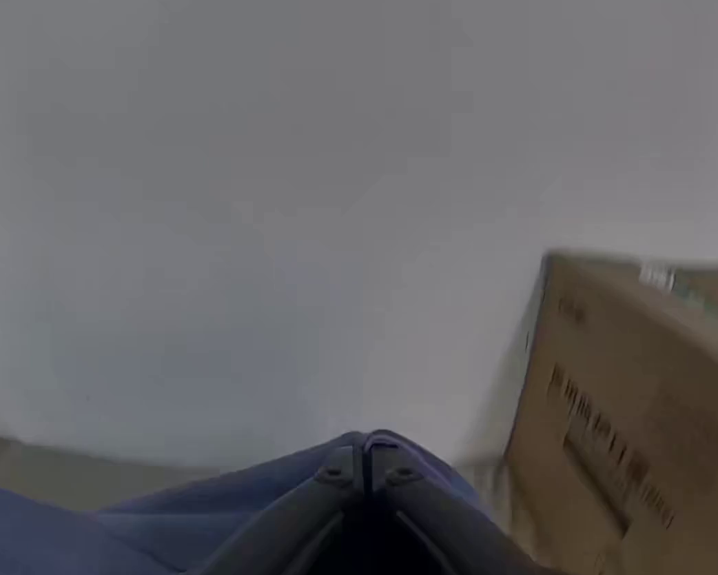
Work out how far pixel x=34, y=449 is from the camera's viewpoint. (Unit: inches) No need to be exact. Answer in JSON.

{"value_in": 28}

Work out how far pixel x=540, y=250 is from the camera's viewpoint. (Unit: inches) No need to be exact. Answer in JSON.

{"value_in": 26}

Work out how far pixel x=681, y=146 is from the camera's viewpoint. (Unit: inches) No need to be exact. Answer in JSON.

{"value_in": 23}

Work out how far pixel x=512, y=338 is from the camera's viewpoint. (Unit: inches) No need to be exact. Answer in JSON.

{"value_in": 28}

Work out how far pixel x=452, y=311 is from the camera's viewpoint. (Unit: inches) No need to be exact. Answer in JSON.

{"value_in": 27}

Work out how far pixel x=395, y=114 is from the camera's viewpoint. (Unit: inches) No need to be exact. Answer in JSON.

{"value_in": 23}

